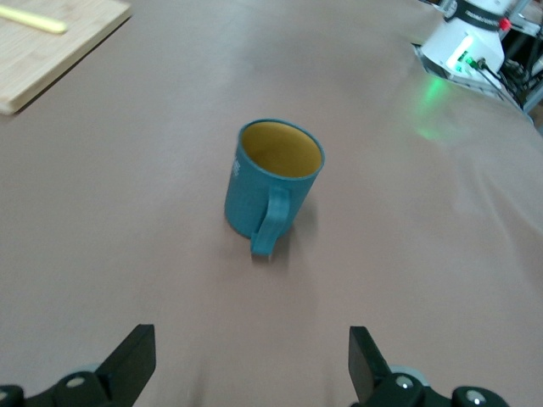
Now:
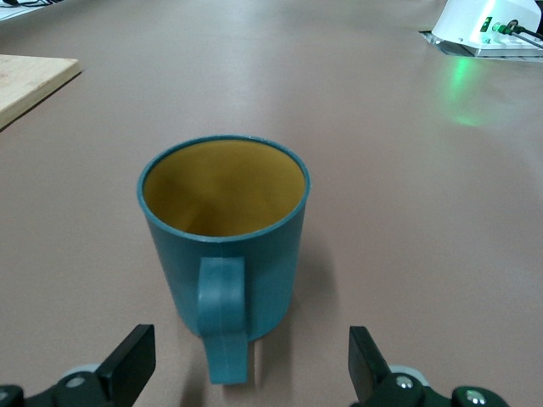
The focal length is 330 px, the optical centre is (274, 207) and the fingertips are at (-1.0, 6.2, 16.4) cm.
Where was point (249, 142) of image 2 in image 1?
[291, 127]
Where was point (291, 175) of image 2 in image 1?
[313, 153]
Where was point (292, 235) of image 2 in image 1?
[307, 186]
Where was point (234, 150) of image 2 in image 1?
[282, 129]
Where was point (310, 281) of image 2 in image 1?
[303, 215]
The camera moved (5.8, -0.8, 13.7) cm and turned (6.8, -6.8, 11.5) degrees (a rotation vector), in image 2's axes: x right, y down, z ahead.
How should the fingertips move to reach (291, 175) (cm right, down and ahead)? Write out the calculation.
Match in image 1: (313, 153)
Lens distortion: small
With the camera's turn undone = (313, 153) rotated by (-6.8, 6.8, -11.5) degrees = (345, 181)
Disparity in x = 345 - 291 = 54 px
Pixels from centre = 345 - 274 = 71 px
Depth = (focal length × move right - pixels from centre × move ahead) / disparity = (330 × 5.8 - 71 × 13.7) / 54 = (1914 - 972.7) / 54 = 941.3 / 54 = 17.4 cm
Right of the camera = (x - centre x) × depth / focal length = (291 - 274) × 17.4 / 330 = 0.9 cm
Down from the camera = (y - centre y) × depth / focal length = (175 - 207) × 17.4 / 330 = -1.7 cm
From the fingertips = (right, down, depth) - fingertips = (0.9, -1.7, 17.4) - (-1.0, 6.2, 16.4) = (1.9, -7.9, 1.0) cm
Between the fingers? no
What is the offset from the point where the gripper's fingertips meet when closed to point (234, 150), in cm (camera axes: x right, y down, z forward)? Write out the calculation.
Match in image 1: (282, 129)
Lens distortion: small
With the camera's turn undone = (282, 129) rotated by (-6.8, 6.8, -11.5) degrees = (309, 165)
Disparity in x = 309 - 234 = 75 px
Pixels from centre = 309 - 274 = 35 px
Depth = (focal length × move right - pixels from centre × move ahead) / disparity = (330 × 5.8 - 35 × 13.7) / 75 = (1914 - 479.5) / 75 = 1434.5 / 75 = 19.1 cm
Right of the camera = (x - centre x) × depth / focal length = (234 - 274) × 19.1 / 330 = -2.3 cm
Down from the camera = (y - centre y) × depth / focal length = (150 - 207) × 19.1 / 330 = -3.3 cm
From the fingertips = (right, down, depth) - fingertips = (-2.3, -3.3, 19.1) - (-1.0, 6.2, 16.4) = (-1.3, -9.5, 2.7) cm
Between the fingers? no
